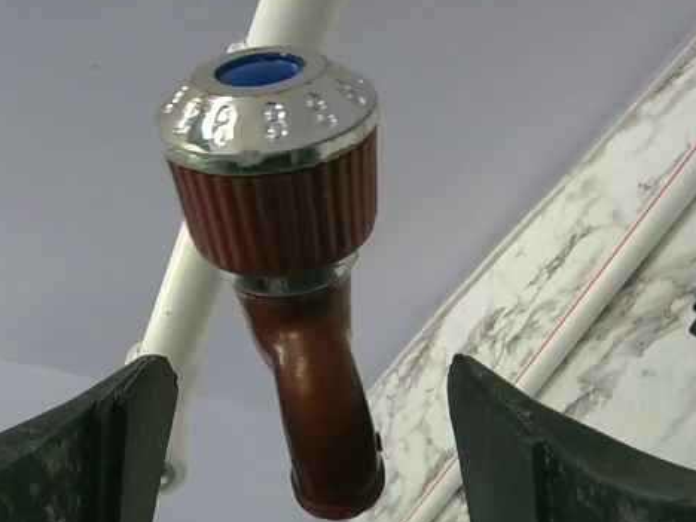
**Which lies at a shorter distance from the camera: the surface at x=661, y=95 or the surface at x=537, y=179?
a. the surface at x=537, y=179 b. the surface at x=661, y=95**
b

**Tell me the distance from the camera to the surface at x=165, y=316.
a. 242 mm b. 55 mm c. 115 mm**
a

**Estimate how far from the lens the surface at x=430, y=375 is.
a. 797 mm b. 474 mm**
a

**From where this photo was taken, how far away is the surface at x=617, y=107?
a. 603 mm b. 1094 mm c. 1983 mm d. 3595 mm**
a

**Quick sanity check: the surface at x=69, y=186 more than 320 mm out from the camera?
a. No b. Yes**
b

